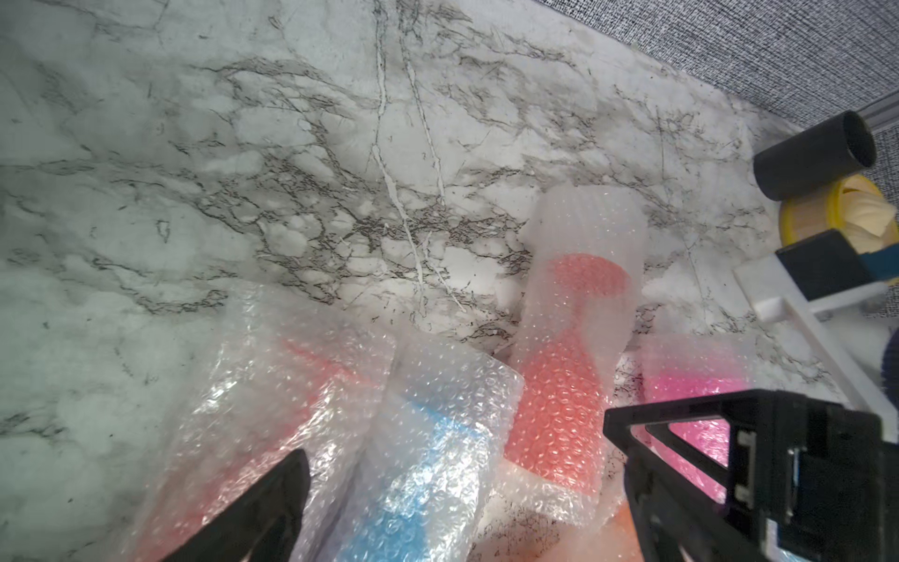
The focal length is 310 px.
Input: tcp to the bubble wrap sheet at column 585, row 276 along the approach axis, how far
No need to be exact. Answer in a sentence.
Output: The approach-axis offset between the TCP and the bubble wrap sheet at column 585, row 276 is 17 cm.
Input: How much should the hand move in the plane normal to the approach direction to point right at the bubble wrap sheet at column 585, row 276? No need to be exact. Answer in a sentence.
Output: The alignment correction needed for the bubble wrap sheet at column 585, row 276 in the tool frame is 10 cm right and 2 cm down.
